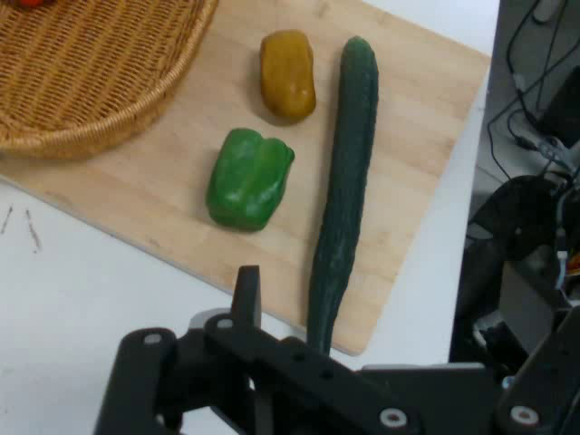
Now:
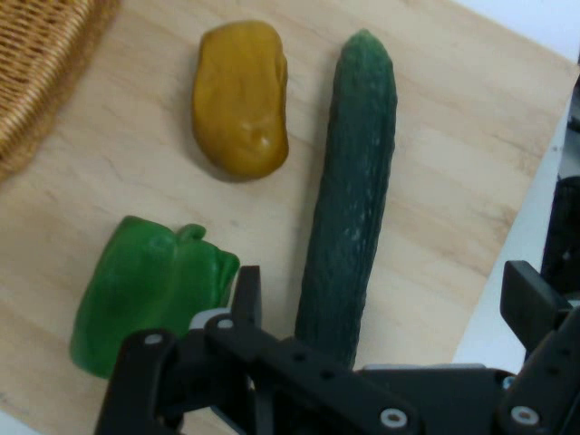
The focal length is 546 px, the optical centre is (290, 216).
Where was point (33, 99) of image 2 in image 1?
[182, 67]
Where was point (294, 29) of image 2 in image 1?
[313, 40]
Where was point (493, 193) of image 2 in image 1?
[440, 130]
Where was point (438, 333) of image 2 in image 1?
[410, 208]
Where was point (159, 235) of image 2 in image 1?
[253, 135]
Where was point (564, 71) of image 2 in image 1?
[481, 60]
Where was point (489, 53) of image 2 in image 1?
[434, 51]
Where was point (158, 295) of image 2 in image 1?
[254, 166]
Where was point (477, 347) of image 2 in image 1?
[434, 216]
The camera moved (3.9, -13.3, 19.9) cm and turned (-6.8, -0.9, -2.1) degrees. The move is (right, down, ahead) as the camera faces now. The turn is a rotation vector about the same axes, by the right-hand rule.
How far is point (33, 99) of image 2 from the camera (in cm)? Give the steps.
Match in image 1: (182, 67)
Lens distortion: small
Without the rotation = (182, 67) rotated by (6.8, 0.9, 2.1) degrees = (194, -9)
Parallax in x = 194 - 33 = 161 px
Pixels from centre = 194 - 290 = -96 px
Depth = (focal length × move right - pixels from centre × move ahead) / parallax = (546 × 3.9 - (-96) × 19.9) / 161 = (2129.4 - (-1910.4)) / 161 = 4039.8 / 161 = 25.1 cm
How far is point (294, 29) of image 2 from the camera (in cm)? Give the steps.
Match in image 1: (313, 40)
Lens distortion: small
Without the rotation = (313, 40) rotated by (6.8, 0.9, 2.1) degrees = (331, -34)
Parallax in y = -34 - 29 = -63 px
Pixels from centre = -34 - 216 = -250 px
Depth = (focal length × move down - pixels from centre × move ahead) / parallax = (546 × (-13.3) - (-250) × 19.9) / (-63) = (-7261.8 - (-4975)) / (-63) = -2286.8 / (-63) = 36.3 cm
